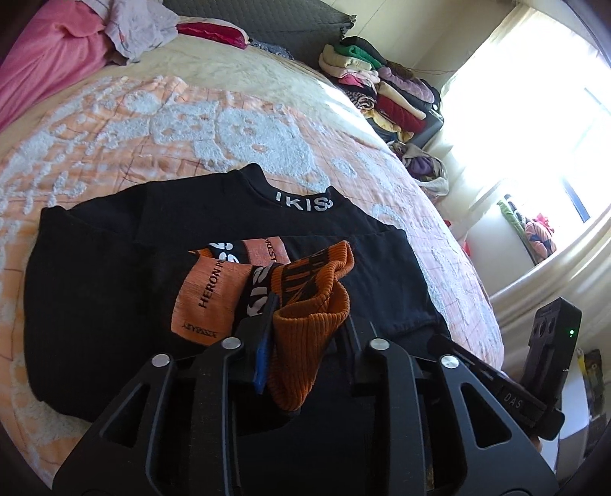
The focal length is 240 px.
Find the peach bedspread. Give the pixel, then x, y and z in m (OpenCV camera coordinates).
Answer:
(191, 126), at (-0.175, -0.180, 0.300)

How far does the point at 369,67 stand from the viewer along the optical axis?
1.322 m

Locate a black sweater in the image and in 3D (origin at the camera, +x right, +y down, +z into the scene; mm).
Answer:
(115,286), at (-135, 31, 125)

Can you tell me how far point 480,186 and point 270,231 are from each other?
171.6 centimetres

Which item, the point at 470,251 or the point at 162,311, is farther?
the point at 470,251

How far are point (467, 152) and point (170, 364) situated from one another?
2035 millimetres

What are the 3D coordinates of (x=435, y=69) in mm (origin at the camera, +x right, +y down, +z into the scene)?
(1320, -1764, 1615)

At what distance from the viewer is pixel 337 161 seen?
1.584 feet

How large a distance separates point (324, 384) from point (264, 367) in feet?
0.399

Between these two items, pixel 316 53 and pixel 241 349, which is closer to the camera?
pixel 241 349

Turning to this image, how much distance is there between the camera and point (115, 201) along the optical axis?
0.160m

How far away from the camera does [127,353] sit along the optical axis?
0.102m

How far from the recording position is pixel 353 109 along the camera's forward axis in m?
0.975

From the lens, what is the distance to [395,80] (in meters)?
1.402

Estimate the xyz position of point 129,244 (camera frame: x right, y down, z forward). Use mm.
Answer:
(-137, 1, 146)

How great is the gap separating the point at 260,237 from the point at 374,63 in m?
1.833

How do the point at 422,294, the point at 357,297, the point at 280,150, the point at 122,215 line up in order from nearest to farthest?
the point at 122,215 → the point at 357,297 → the point at 422,294 → the point at 280,150

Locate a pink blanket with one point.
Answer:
(50,50)

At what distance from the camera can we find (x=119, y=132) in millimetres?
220

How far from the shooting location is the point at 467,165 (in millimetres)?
1422
